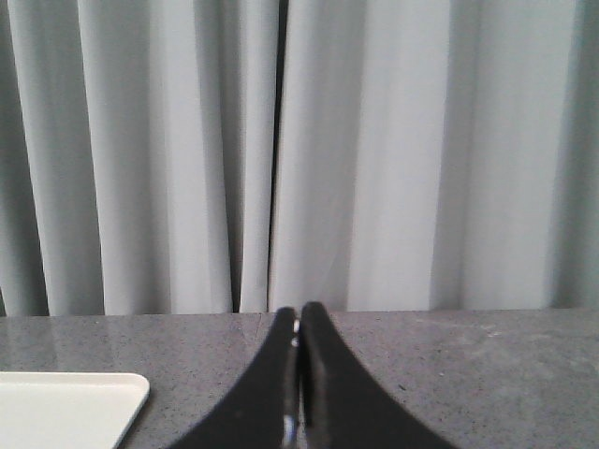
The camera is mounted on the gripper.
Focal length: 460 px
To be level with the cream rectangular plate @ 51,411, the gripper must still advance 257 millimetres.
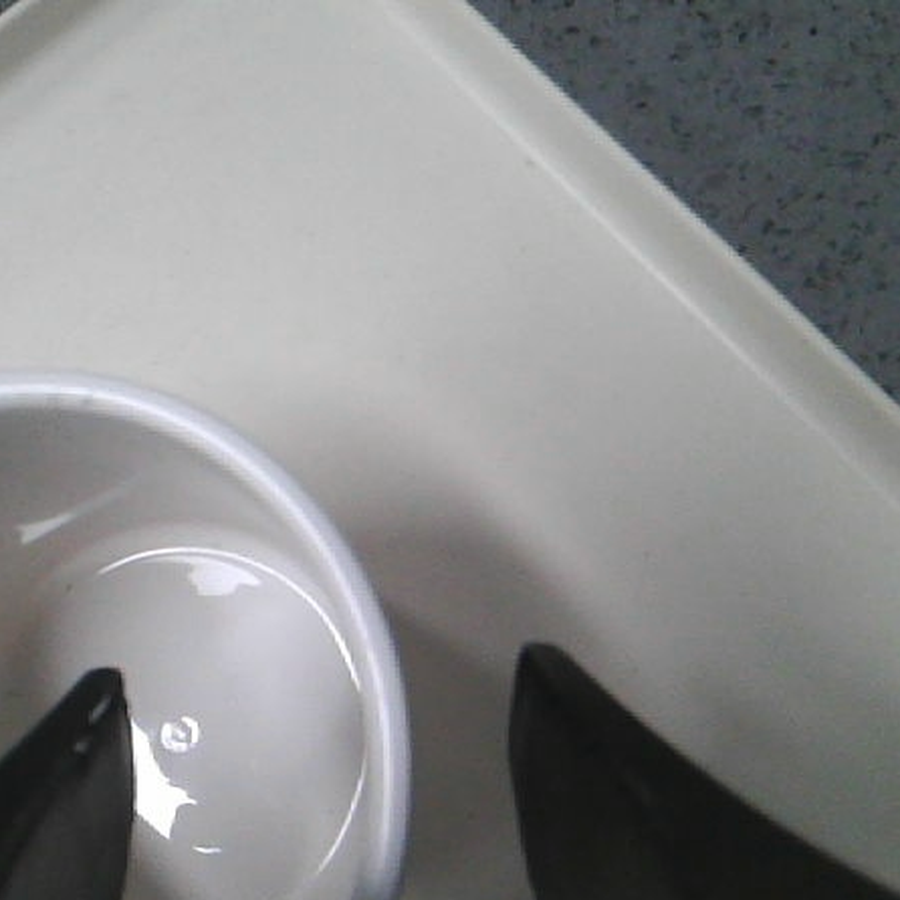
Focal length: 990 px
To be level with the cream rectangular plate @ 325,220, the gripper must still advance 130 millimetres.
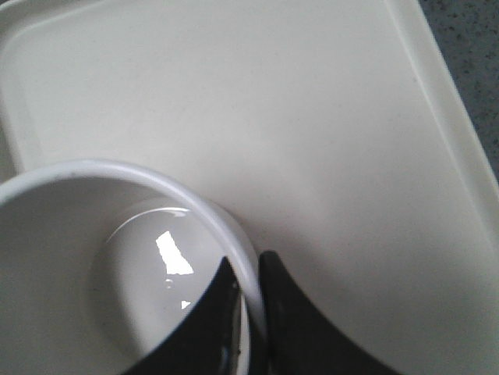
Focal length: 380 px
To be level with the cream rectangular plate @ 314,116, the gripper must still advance 98 millimetres.
